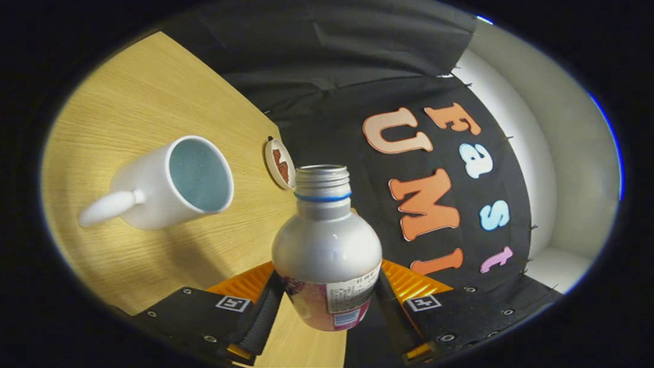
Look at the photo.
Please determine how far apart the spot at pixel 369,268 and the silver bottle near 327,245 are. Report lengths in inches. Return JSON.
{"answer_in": 1.2}

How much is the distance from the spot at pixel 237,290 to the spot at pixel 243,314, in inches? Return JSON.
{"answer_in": 1.2}

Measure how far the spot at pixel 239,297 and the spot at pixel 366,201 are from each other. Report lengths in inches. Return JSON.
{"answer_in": 25.6}

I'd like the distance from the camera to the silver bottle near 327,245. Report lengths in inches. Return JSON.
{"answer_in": 3.7}

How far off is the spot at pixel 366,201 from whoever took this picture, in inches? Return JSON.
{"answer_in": 27.6}

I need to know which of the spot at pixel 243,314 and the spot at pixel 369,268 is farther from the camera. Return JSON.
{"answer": "spot at pixel 369,268"}

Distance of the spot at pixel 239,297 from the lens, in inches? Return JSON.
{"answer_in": 3.1}

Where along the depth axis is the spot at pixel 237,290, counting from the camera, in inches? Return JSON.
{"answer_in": 3.4}

